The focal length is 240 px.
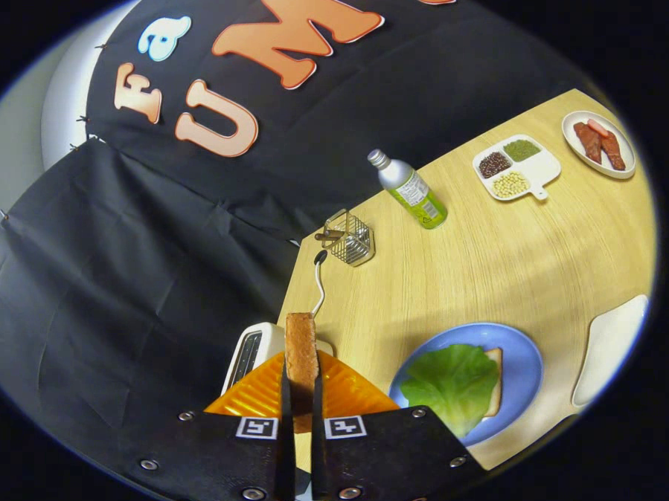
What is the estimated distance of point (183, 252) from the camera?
87.5 cm

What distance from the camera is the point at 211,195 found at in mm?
984

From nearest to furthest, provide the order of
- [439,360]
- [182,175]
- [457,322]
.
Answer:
1. [439,360]
2. [457,322]
3. [182,175]

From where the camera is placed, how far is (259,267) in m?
1.046

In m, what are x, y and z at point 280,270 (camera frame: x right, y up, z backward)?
(-0.244, -0.104, -1.097)

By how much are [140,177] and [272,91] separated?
824 mm

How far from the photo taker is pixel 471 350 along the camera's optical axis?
23.7 cm

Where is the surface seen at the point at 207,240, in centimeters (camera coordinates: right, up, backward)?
(-54.6, 5.2, -95.8)

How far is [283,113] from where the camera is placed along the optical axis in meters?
0.569

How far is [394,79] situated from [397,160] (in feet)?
0.958

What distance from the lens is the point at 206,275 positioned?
2.967 feet

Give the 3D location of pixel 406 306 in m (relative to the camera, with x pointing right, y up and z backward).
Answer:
(0.123, -0.107, -0.389)

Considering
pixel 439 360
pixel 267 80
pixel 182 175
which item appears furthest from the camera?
pixel 182 175

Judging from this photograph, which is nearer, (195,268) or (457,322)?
(457,322)

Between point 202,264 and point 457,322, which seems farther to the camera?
point 202,264

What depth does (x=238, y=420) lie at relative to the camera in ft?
0.196

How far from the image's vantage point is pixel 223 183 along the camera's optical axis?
0.917 meters

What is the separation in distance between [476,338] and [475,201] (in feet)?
0.914

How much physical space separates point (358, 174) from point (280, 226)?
483mm

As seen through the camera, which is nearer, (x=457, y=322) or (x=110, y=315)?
(x=457, y=322)

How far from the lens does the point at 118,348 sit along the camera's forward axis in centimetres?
58.4

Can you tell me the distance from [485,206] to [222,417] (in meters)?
0.460

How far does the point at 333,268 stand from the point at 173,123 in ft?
2.698
